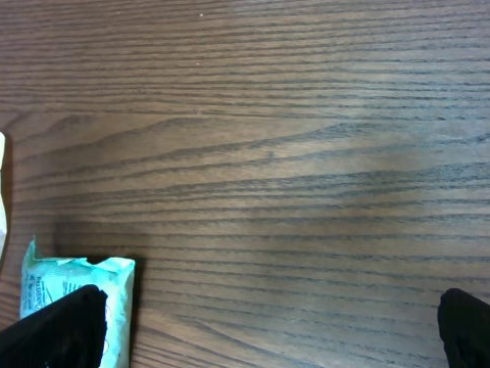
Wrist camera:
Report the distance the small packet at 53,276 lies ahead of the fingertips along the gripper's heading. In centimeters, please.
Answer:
8.0 centimeters.
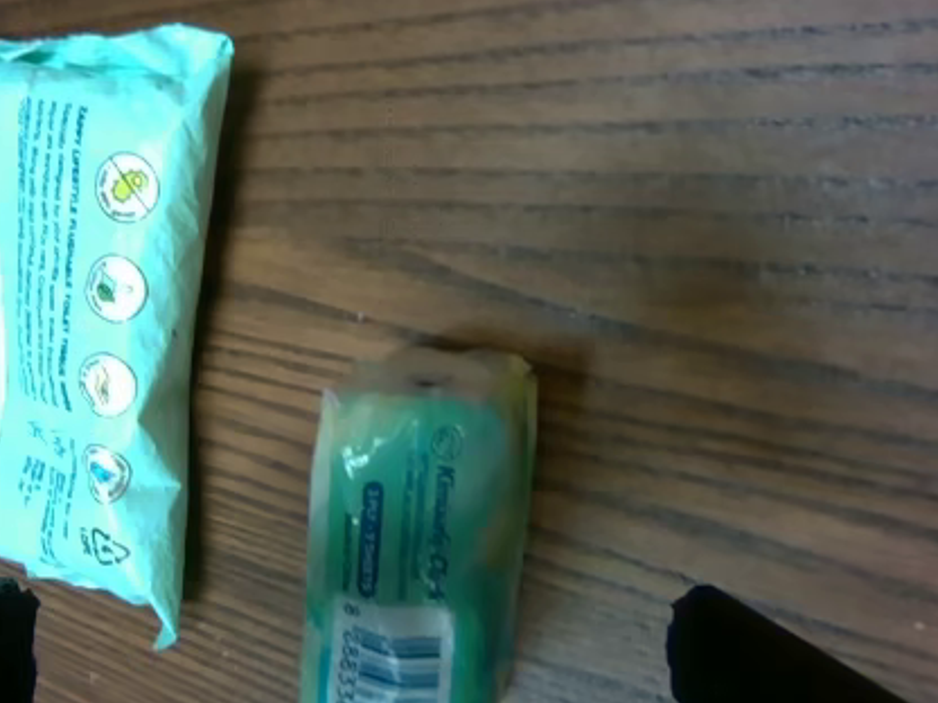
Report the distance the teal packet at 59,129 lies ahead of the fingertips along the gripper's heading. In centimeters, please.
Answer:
7.2 centimeters.
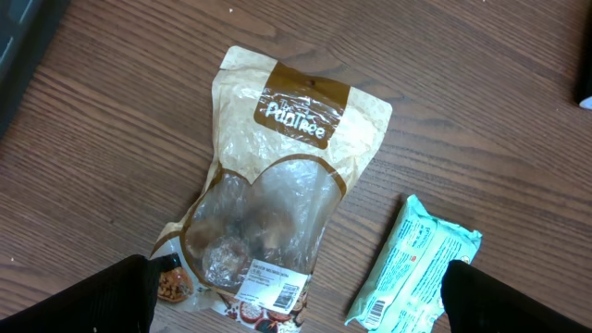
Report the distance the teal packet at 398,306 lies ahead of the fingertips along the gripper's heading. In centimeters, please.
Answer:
11.1 centimeters.
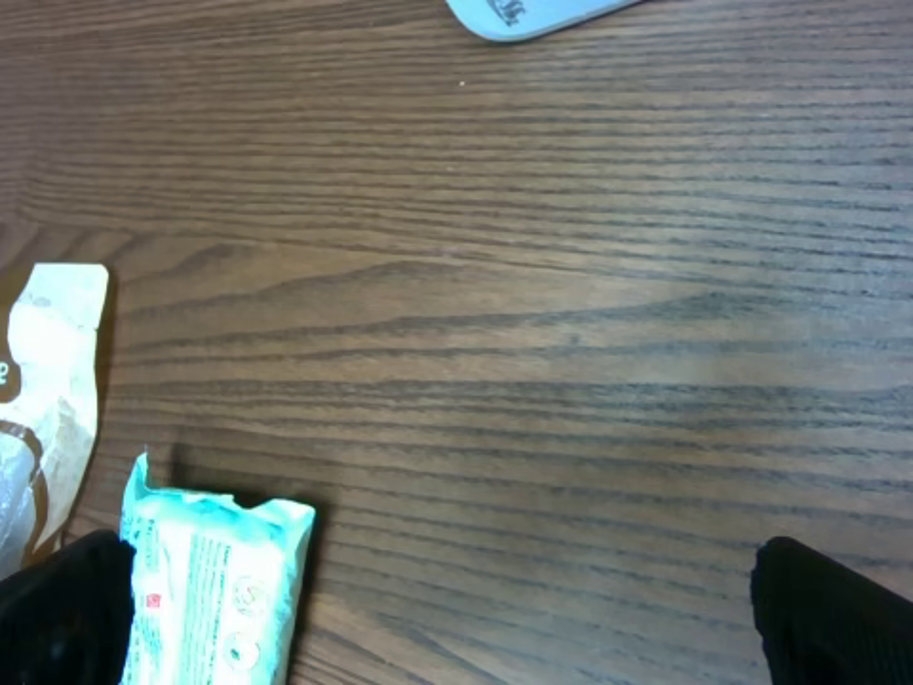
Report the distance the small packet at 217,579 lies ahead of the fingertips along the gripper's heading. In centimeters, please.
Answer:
7.9 centimeters.
